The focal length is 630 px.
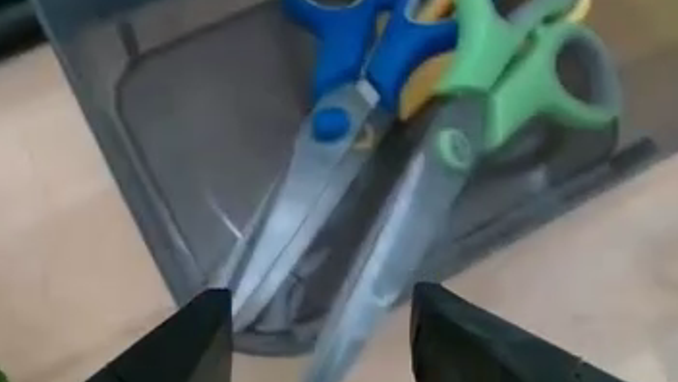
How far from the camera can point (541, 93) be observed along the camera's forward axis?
184mm

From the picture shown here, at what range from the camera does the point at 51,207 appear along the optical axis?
209 millimetres

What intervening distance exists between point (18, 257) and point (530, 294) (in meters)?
0.177

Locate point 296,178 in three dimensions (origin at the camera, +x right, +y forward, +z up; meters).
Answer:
(-0.011, 0.155, 0.003)

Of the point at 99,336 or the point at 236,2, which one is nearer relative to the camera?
the point at 99,336

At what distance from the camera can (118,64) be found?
0.225 m

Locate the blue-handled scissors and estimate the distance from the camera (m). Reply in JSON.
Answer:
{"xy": [342, 74], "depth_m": 0.182}

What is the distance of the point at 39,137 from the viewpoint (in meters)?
0.216

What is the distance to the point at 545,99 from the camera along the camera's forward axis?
185mm

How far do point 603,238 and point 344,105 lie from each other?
0.124 m

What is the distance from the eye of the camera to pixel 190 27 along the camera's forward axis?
0.771ft

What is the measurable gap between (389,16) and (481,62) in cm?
4.4

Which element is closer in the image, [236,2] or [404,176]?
[404,176]

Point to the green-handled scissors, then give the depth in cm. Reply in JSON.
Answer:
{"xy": [489, 114], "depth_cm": 17.1}

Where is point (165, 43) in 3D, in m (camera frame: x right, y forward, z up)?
(-0.066, 0.231, 0.056)

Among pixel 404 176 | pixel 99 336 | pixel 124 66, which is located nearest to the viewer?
pixel 404 176

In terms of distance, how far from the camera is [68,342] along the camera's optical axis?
0.192 m

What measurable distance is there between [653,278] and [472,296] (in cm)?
6.8

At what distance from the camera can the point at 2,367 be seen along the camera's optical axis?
0.607ft
